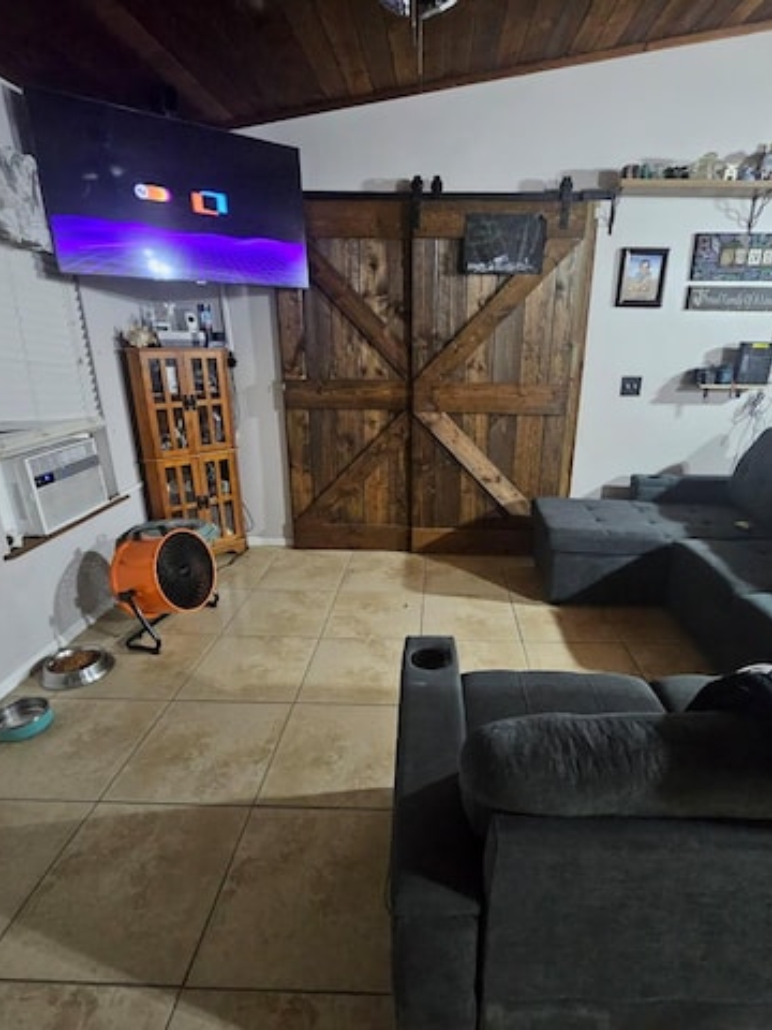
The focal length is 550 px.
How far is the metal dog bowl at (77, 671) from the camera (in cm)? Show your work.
Edges: (39, 674), (115, 661)
Physical span ≈ 33.0 cm
Apparent span = √((115 - 39)² + (674 - 661)²) = 77 px
Distance from the camera = focal length · physical span / apparent span = 550 · 33.0 / 77 = 235.7 cm
